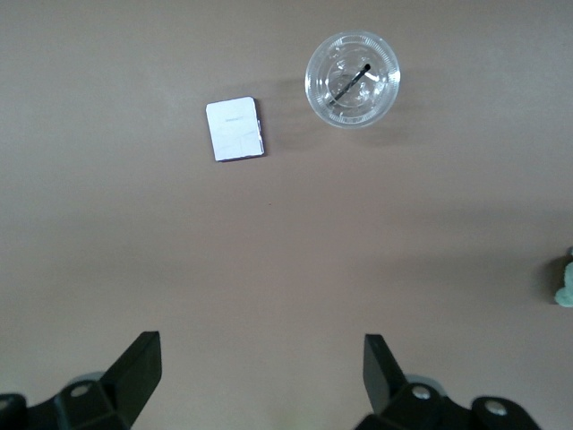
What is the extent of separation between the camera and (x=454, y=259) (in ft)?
1.759

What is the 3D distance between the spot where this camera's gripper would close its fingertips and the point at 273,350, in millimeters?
478

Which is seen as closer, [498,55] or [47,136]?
[498,55]

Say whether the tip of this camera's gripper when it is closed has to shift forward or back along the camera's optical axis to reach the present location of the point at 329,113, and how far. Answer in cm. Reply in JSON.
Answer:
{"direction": "forward", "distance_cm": 21.6}

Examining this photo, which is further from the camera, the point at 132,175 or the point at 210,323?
the point at 210,323

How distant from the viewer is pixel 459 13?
460mm

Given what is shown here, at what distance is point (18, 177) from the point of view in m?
0.584

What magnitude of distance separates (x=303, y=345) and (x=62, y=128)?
53.9 centimetres

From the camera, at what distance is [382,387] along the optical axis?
0.118 metres

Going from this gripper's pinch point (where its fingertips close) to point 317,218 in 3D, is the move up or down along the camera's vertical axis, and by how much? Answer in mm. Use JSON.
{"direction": "up", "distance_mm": 57}

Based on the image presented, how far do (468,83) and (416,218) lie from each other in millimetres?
201

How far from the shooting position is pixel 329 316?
22.90 inches

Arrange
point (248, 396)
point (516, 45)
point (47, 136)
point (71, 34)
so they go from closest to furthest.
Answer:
point (516, 45), point (71, 34), point (47, 136), point (248, 396)

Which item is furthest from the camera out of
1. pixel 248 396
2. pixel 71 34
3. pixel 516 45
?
pixel 248 396

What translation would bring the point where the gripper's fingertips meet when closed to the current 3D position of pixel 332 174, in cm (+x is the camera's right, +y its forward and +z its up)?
(7.7, 36.3, 12.4)

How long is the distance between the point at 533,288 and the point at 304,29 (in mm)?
521

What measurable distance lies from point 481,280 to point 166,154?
535mm

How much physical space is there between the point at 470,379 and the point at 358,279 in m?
0.261

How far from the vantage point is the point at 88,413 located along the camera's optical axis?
9.6 cm

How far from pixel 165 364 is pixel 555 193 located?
2.310 feet

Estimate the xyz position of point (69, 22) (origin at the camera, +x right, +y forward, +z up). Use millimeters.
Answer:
(-331, 518, 292)

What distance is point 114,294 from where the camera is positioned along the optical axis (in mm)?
617

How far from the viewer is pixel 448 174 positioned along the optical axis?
509 millimetres

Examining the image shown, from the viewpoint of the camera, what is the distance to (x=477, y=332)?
1.835ft

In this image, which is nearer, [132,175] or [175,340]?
[132,175]

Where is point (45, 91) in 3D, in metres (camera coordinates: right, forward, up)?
(-0.387, 0.545, 0.198)

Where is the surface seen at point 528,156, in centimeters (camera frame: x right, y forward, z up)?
(34.3, 49.1, 8.6)
